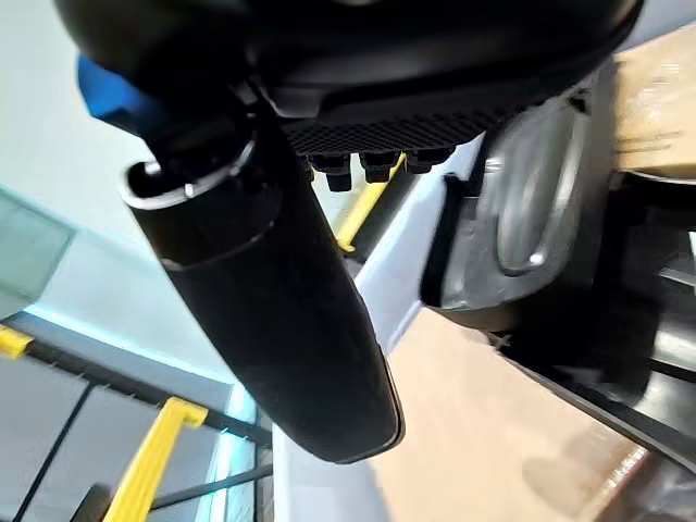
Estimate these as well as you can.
### Quick one: depth of the surface at x=385, y=149?
0.072 m from the camera.

### Check whether the distance from the camera to the surface at x=480, y=184 is below 0.2 m. Answer yes or no.
no

### What is the direct line distance between the surface at x=320, y=412 and the surface at x=606, y=164?
0.262 m

